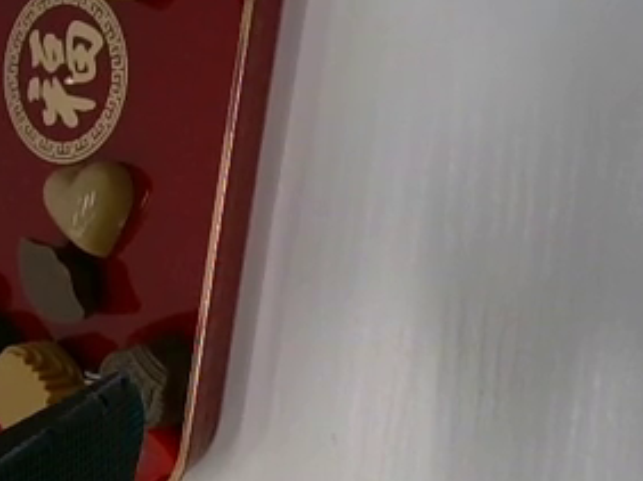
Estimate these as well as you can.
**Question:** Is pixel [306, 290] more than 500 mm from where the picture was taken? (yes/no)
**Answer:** No.

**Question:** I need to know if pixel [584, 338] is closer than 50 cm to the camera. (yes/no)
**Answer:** Yes.

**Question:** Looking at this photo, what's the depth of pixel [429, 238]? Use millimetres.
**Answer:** 222 mm, roughly.

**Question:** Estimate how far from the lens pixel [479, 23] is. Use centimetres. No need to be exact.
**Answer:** I'd estimate 21 cm.

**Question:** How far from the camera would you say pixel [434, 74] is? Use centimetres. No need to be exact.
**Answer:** Close to 22 cm.

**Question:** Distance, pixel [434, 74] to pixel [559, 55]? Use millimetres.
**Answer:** Close to 32 mm.

